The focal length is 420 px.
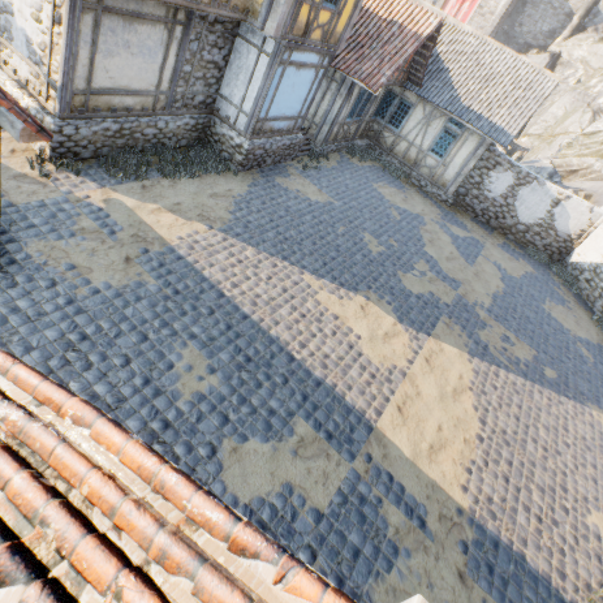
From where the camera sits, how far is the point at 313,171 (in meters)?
15.5

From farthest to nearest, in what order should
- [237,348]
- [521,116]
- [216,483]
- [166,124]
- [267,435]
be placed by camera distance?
[521,116]
[166,124]
[237,348]
[267,435]
[216,483]

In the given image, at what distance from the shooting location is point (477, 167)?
18.3 metres

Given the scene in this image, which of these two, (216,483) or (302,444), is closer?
(216,483)

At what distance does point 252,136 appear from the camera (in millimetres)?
12488

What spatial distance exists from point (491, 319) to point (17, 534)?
13480 mm

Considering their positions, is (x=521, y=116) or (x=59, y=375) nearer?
(x=59, y=375)

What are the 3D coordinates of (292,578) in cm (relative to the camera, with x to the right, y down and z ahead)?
(-3, 101, 164)

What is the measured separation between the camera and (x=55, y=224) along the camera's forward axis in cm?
821

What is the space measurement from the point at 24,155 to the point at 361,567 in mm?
10478

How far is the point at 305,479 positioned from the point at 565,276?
1709cm

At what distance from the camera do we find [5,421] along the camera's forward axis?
2.07m

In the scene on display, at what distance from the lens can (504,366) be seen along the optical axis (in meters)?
11.6

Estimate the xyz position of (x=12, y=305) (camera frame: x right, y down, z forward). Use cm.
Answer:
(-463, 3, 669)

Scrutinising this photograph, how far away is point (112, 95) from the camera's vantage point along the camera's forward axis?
378 inches

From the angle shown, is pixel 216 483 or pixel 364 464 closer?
pixel 216 483

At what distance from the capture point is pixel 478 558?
23.8 feet

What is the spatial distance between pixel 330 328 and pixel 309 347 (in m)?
0.91

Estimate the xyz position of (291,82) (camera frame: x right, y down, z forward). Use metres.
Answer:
(-0.33, -6.74, 12.20)

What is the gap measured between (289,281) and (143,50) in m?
6.52

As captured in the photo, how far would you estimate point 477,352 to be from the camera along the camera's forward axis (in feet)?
37.8

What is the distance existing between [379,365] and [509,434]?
336 cm

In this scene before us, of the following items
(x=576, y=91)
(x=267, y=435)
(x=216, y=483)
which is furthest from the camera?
(x=576, y=91)
